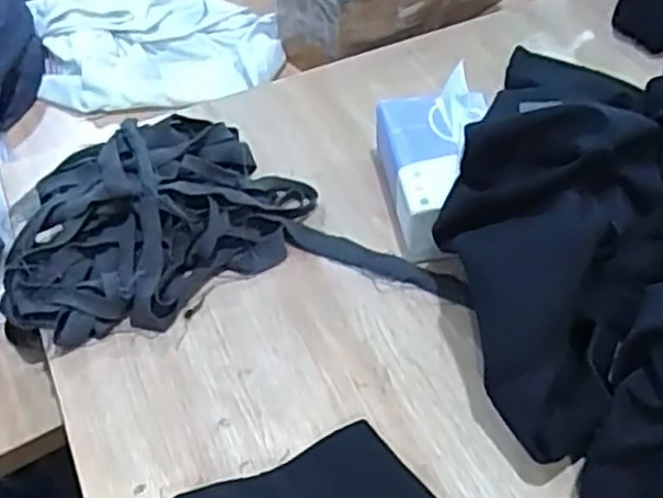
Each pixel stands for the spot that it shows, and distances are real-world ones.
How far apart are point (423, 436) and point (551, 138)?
0.19 m

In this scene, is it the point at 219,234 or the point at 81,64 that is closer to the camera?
the point at 219,234

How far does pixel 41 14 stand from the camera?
2.558 ft

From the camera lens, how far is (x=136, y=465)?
446 millimetres

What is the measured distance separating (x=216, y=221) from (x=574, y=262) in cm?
23.9

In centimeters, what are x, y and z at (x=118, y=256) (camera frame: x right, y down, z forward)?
(-14.7, 0.5, 52.5)

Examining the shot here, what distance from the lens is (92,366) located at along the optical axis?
493 mm

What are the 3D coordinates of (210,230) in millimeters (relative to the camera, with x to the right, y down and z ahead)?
(-85, -13, 535)

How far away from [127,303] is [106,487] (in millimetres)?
123

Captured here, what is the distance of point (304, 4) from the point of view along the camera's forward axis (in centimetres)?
71.7

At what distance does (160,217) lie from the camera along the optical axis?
527 mm

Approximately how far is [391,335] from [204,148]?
190mm

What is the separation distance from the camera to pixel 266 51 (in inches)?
29.84

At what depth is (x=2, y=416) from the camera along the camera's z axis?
0.51 meters

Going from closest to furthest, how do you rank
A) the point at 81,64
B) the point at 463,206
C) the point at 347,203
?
the point at 463,206 < the point at 347,203 < the point at 81,64

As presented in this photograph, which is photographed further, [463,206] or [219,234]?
[219,234]

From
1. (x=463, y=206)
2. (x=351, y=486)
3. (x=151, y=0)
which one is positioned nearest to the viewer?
(x=351, y=486)

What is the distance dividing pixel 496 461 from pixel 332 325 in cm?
13.5

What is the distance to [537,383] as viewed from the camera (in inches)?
17.06

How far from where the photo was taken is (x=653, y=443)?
1.320 ft

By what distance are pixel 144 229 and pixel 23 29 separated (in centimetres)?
31.4

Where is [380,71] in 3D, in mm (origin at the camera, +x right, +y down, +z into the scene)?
(45, -164, 709)

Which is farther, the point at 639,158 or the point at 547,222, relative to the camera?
the point at 639,158
